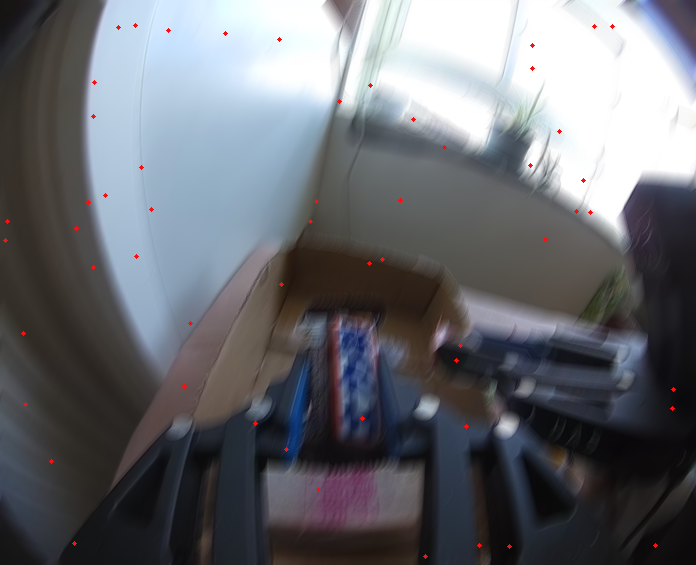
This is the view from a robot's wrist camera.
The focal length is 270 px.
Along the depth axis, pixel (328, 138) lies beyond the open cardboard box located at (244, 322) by 0.451 m.
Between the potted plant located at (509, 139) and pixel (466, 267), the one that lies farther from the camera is pixel (466, 267).
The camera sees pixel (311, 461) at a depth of 0.090 m.
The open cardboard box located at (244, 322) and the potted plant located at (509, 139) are 0.805 m apart.
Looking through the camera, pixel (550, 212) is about 0.629 m away.
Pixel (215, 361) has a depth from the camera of 0.137 m.
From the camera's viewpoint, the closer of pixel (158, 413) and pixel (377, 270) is pixel (158, 413).
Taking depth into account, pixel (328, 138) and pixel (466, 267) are 0.560 m apart.
